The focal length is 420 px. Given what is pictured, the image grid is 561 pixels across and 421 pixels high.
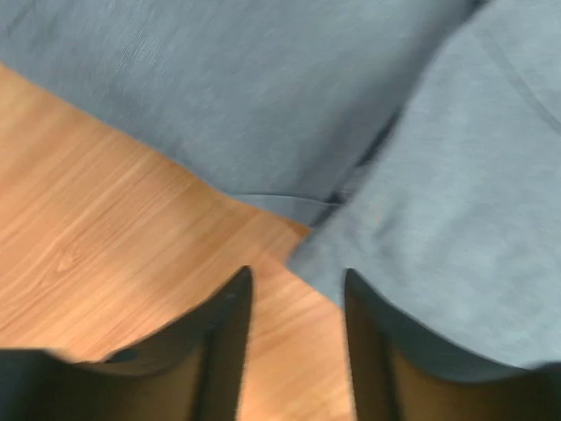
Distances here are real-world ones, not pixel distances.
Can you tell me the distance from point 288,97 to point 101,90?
0.077 m

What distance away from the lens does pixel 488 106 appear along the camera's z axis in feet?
0.630

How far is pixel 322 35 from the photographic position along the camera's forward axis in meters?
0.177

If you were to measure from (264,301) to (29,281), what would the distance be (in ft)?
0.351

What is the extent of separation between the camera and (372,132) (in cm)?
18.9

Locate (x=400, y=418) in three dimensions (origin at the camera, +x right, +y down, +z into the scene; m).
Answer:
(0.019, 0.032, 0.062)

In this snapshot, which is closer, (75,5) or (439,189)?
(75,5)

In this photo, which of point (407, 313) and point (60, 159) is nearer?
point (60, 159)

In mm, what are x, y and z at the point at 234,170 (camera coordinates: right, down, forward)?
(-20, -18, 187)

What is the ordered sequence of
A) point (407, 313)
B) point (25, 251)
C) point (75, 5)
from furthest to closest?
point (407, 313), point (25, 251), point (75, 5)

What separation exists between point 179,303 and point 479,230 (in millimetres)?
154

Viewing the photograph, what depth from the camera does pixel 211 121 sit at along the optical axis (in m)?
0.181

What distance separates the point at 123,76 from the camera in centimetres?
17.3

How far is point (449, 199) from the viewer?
0.200 metres

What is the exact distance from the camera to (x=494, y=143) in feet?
0.645

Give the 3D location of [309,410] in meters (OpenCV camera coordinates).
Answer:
(0.016, 0.110, 0.223)

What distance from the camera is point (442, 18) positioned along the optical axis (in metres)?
0.180

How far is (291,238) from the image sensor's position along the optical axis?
198 millimetres

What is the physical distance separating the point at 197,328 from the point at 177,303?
0.115m

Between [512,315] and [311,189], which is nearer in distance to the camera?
[311,189]

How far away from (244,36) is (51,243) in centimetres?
12.3

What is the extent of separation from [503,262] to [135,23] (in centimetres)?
20.8

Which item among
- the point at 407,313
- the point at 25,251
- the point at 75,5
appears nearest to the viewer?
the point at 75,5
